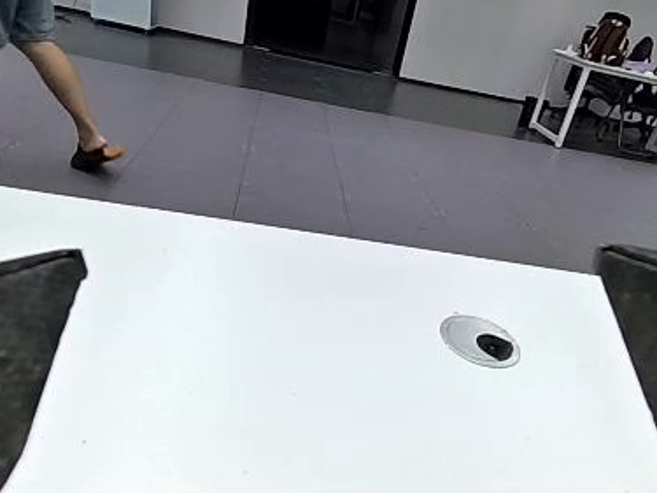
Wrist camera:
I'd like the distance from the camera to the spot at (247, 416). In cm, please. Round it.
roughly 28 centimeters
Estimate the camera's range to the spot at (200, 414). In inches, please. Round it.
roughly 11 inches
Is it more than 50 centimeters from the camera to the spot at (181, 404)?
nope
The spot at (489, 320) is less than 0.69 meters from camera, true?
yep
